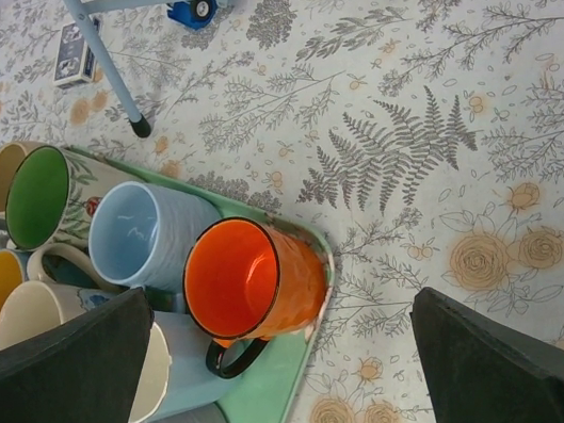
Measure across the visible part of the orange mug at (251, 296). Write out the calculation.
True size ≈ 9.7 cm
Opposite edges: (205, 231), (278, 334)
Apparent size = √((278 − 205)² + (334 − 231)²) = 126 px
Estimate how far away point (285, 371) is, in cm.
39.8
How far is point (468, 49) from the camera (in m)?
0.363
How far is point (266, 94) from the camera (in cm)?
45.9
